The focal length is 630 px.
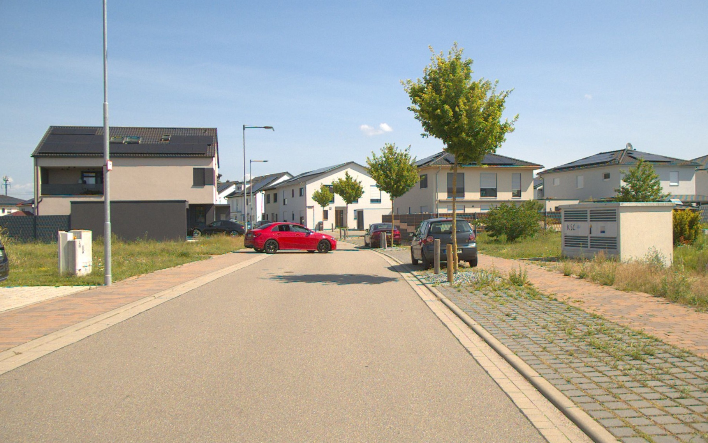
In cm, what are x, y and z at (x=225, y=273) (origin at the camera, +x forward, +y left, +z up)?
(1738, 352, -138)

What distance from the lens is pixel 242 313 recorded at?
10.2 meters

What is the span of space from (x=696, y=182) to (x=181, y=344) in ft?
231

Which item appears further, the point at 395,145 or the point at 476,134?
the point at 395,145

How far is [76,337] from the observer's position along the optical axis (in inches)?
319

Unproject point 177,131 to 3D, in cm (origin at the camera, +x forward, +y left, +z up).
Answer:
(5561, 1552, 758)

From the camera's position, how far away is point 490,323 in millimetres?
8875

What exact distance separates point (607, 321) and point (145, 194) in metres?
46.8

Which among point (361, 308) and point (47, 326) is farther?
point (361, 308)

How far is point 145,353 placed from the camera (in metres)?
7.14

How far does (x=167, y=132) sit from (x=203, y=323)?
4892cm

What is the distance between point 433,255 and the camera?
18409mm

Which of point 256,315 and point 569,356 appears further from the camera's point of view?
point 256,315

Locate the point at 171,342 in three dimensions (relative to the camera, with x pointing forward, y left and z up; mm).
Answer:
(7808, 2252, -1415)

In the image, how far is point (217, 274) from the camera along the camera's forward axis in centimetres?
1732

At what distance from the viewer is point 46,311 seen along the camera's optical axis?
1009 centimetres

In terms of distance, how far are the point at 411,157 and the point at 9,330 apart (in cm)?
2840

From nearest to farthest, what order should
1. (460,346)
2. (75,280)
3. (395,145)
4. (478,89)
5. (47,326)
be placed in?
(460,346), (47,326), (75,280), (478,89), (395,145)

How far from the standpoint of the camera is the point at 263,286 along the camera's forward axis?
1427cm

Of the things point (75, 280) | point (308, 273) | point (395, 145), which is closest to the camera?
point (75, 280)

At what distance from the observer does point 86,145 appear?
51.4 m

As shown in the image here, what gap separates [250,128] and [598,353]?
2987 cm

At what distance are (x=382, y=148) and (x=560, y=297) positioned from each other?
80.9 feet
